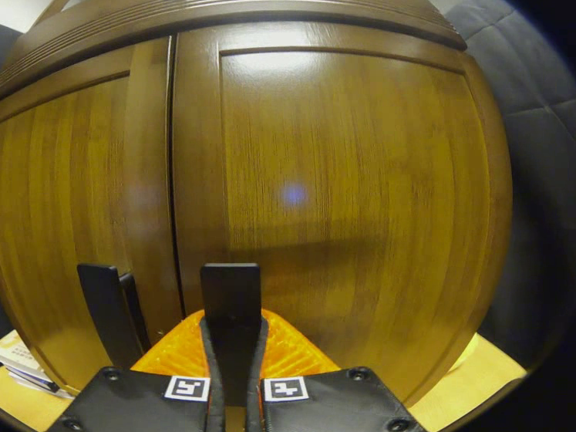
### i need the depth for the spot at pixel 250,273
12.0 cm.

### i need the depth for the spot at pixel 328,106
14.1 cm.

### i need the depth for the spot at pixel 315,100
14.0 cm.

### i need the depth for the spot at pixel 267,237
14.8 cm.

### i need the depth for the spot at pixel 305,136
14.3 cm.

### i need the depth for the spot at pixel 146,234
14.2 cm.

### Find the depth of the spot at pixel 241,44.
12.8 cm.

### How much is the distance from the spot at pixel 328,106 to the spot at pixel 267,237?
10.1 cm.

